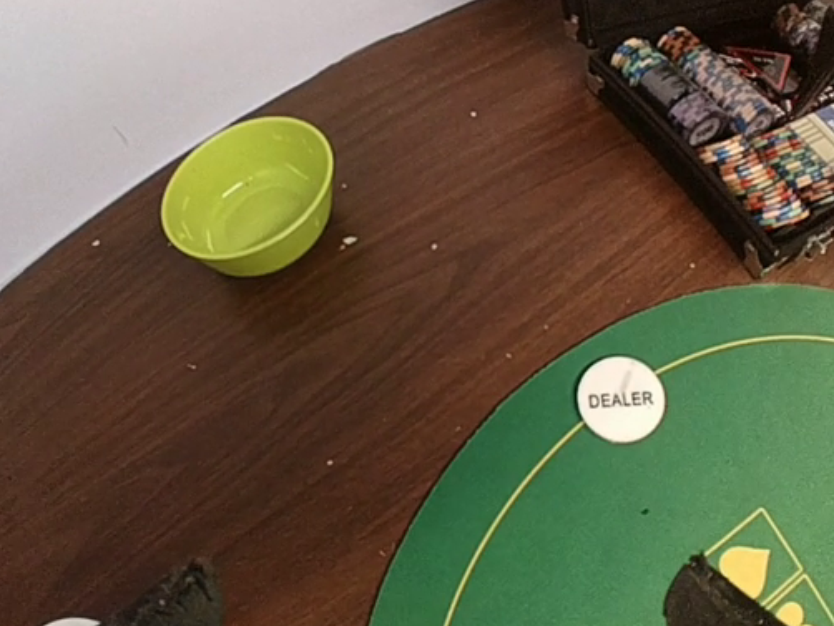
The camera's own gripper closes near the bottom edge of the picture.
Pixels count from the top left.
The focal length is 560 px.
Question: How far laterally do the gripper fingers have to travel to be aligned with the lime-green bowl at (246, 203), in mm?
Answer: Estimate: 135mm to the left.

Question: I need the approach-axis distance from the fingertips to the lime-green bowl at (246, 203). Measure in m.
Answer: 0.292m.

